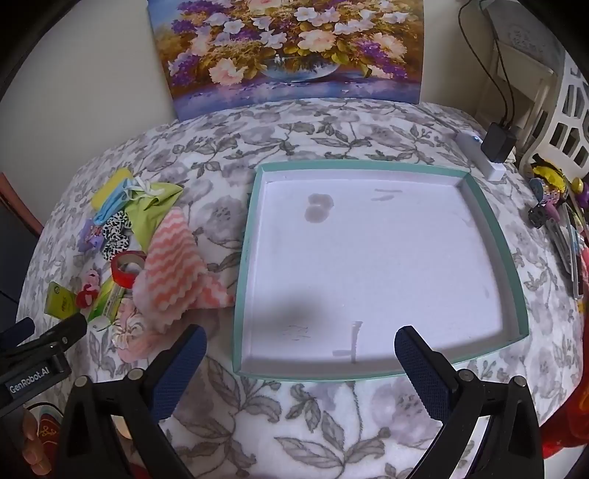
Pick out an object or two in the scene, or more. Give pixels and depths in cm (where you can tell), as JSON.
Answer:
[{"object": "white power strip", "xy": [483, 160]}, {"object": "empty teal-rimmed tray", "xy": [489, 221], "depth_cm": 20.8}, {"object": "white basket", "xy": [566, 121]}, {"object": "flower painting", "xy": [291, 48]}]

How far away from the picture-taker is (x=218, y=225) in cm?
25.8

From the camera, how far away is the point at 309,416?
15.6 centimetres

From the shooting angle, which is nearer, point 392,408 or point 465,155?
point 392,408

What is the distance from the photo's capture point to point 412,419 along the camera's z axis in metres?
0.143

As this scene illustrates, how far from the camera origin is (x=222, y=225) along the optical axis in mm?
257

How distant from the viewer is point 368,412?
0.153m

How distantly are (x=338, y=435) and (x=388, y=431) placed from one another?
0.145 ft

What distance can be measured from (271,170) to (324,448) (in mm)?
301

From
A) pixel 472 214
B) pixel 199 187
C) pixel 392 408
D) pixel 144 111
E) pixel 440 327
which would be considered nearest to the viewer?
pixel 392 408

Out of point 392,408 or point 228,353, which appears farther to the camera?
point 228,353

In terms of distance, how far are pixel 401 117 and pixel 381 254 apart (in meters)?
0.336

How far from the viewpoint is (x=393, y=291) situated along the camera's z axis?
0.657 feet

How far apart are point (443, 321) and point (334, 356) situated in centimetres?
11.1

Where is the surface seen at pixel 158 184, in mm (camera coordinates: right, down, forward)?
(-207, -111, 275)

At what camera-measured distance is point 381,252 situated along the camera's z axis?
0.220 meters

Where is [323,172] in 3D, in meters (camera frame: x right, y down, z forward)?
(0.032, -0.109, 0.266)

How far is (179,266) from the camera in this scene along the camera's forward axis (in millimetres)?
189
